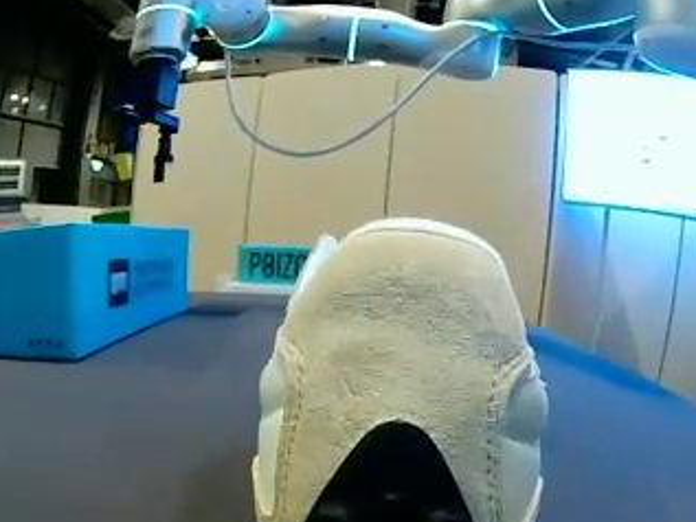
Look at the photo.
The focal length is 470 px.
The camera is separated from point (563, 393) by 0.39 m.
The real-world distance between point (521, 294) and point (427, 286) is approximately 2.21 m.
Measured from the camera, the farther of point (686, 501) and point (427, 286) is point (686, 501).
In camera coordinates, point (389, 312) has a depth of 0.08 m.
From the lens, point (442, 354) is about 0.08 m away.
A string stretched from point (389, 312) to point (686, 501) would measure 0.24 m.
